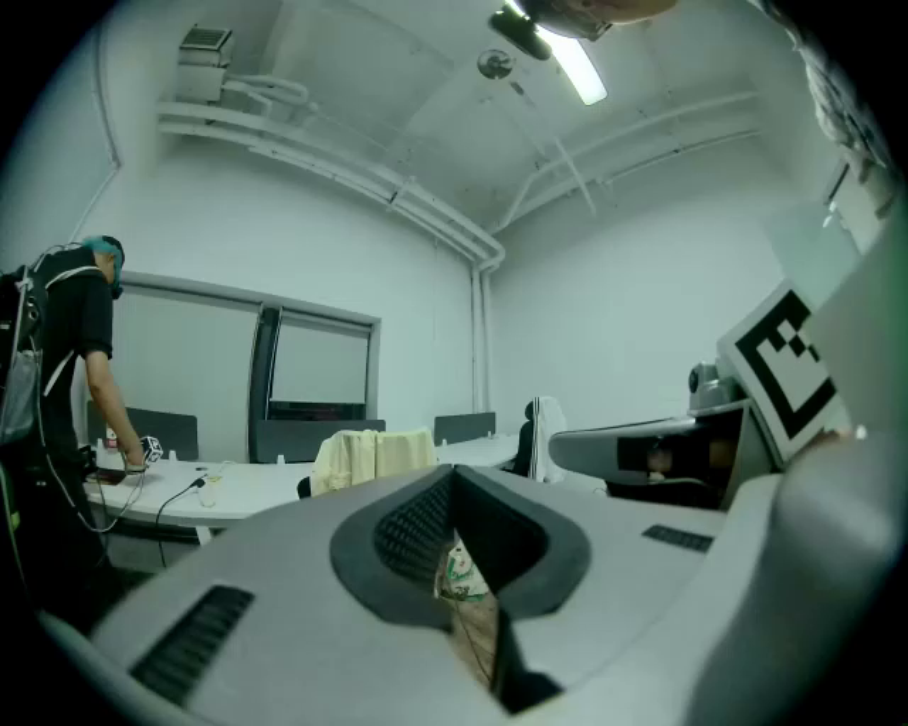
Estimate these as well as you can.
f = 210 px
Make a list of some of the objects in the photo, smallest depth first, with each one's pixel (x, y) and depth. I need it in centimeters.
1. black office chair: [304, 489], 48.7 cm
2. yellow cloth: [348, 458], 53.3 cm
3. black office chair: [522, 461], 134.0 cm
4. white jacket: [549, 419], 135.3 cm

